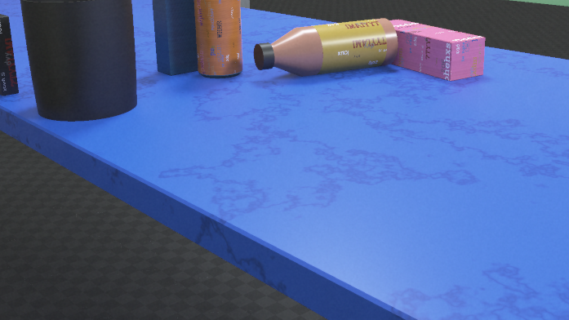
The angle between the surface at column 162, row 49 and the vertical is 0 degrees.
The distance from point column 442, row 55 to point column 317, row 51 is 14 cm.
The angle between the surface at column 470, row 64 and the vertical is 0 degrees.
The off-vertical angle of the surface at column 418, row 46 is 0 degrees.
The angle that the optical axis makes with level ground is 20 degrees.
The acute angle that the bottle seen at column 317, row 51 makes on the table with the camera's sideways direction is 25 degrees.
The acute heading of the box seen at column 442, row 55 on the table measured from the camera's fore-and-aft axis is 30 degrees.
